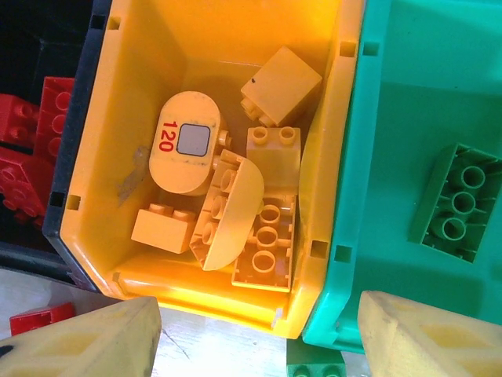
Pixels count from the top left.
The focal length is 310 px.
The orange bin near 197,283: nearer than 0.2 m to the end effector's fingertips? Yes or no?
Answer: yes
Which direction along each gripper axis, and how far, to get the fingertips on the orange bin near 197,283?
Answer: left by 0.033 m; down by 0.046 m; forward by 0.062 m
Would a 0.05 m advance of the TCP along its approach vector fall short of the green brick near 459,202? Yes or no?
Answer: yes
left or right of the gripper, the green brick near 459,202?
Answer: right
